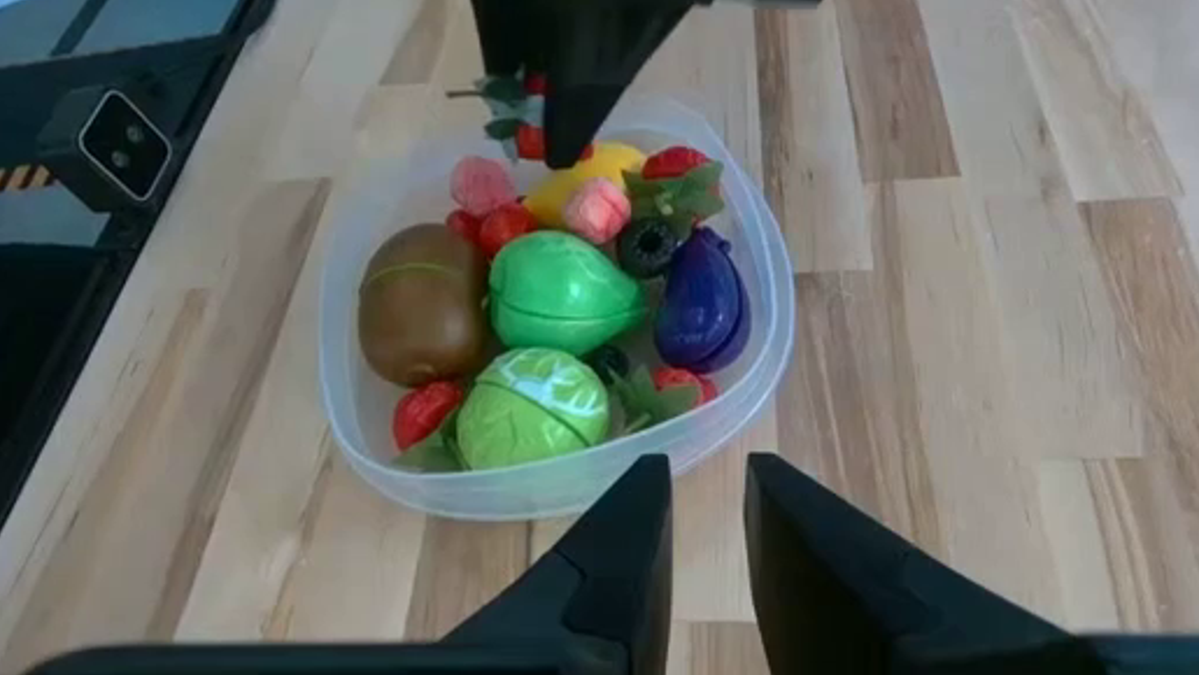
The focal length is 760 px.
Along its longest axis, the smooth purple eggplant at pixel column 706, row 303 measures 5 cm.
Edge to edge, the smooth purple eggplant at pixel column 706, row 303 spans 3 cm.
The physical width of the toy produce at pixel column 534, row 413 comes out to 5 cm.
